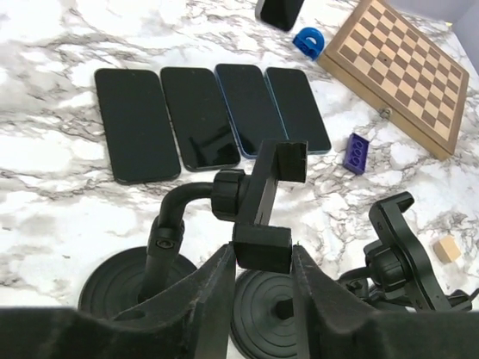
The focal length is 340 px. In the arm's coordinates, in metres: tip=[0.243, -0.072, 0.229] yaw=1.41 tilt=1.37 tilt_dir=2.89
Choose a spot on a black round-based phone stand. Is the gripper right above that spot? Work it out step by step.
Black round-based phone stand: pixel (109, 293)
Spot straight below the gripper: (263, 253)
Error right in the image ≈ -0.067 m
Error up in the image ≈ 0.021 m, ignoring height (the point only appears below the landing spot because of the viewpoint)
Image right, in the arm's axes = (cos(yaw), sin(yaw)) = (cos(1.41), sin(1.41)) = (0.160, 0.987)
Image up, in the arm's axes = (-sin(yaw), cos(yaw)) = (-0.987, 0.160)
Move = error right × image right + error up × image up = -0.067 × (0.160, 0.987) + 0.021 × (-0.987, 0.160) = (-0.031, -0.063) m
Target = tip + move = (0.243, -0.072) + (-0.031, -0.063) = (0.212, -0.135) m
Distance to move = √((-0.031)² + (-0.063)²) = 0.070 m
Lined up (within 0.02 m)? 0.070 ≥ 0.02, so no
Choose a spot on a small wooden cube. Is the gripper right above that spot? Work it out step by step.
Small wooden cube: pixel (446, 250)
Spot straight below the gripper: (263, 253)
Error right in the image ≈ 0.368 m
Error up in the image ≈ 0.124 m
Image right, in the arm's axes = (cos(yaw), sin(yaw)) = (cos(1.41), sin(1.41)) = (0.160, 0.987)
Image up, in the arm's axes = (-sin(yaw), cos(yaw)) = (-0.987, 0.160)
Move = error right × image right + error up × image up = 0.368 × (0.160, 0.987) + 0.124 × (-0.987, 0.160) = (-0.064, 0.383) m
Target = tip + move = (0.243, -0.072) + (-0.064, 0.383) = (0.179, 0.311) m
Distance to move = √((-0.064)² + 0.383²) = 0.388 m
Lined up (within 0.02 m)? 0.388 ≥ 0.02, so no
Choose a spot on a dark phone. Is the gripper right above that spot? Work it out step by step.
Dark phone: pixel (288, 83)
Spot straight below the gripper: (263, 253)
Error right in the image ≈ 0.111 m
Error up in the image ≈ 0.348 m
Image right, in the arm's axes = (cos(yaw), sin(yaw)) = (cos(1.41), sin(1.41)) = (0.160, 0.987)
Image up, in the arm's axes = (-sin(yaw), cos(yaw)) = (-0.987, 0.160)
Move = error right × image right + error up × image up = 0.111 × (0.160, 0.987) + 0.348 × (-0.987, 0.160) = (-0.326, 0.165) m
Target = tip + move = (0.243, -0.072) + (-0.326, 0.165) = (-0.083, 0.093) m
Distance to move = √((-0.326)² + 0.165²) = 0.365 m
Lined up (within 0.02 m)? 0.365 ≥ 0.02, so no
